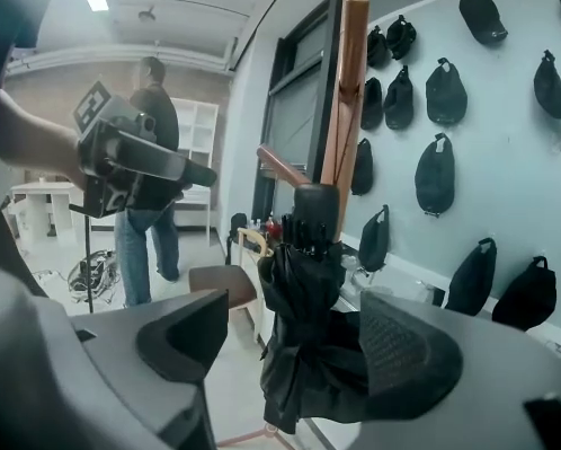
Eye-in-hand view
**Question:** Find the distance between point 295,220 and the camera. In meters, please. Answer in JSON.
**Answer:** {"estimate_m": 0.139}

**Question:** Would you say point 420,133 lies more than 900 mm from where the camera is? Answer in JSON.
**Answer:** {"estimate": false}

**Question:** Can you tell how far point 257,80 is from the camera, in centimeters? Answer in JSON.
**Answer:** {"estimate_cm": 140.7}

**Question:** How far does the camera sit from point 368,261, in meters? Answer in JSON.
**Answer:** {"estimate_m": 0.655}

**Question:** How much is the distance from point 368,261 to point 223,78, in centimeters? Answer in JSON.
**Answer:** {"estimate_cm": 313.8}

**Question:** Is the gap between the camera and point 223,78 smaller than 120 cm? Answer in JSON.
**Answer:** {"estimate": false}

